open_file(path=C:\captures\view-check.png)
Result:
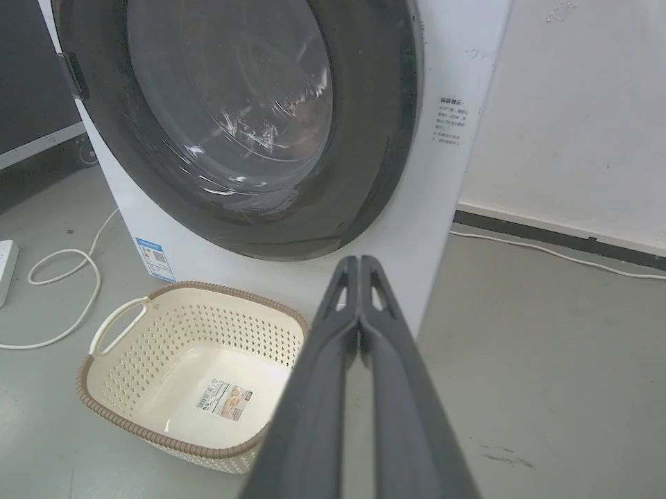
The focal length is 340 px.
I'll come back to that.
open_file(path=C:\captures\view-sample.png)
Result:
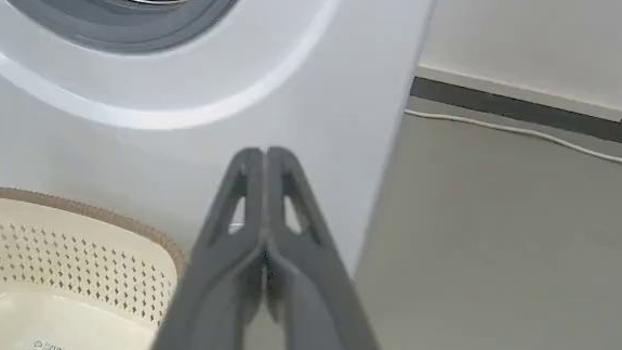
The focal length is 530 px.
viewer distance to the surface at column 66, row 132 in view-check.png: 113 cm
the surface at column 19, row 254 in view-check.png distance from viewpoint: 90 cm
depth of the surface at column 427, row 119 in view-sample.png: 101 cm
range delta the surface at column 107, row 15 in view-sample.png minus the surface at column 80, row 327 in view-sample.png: -10 cm
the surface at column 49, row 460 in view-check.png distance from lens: 53 cm
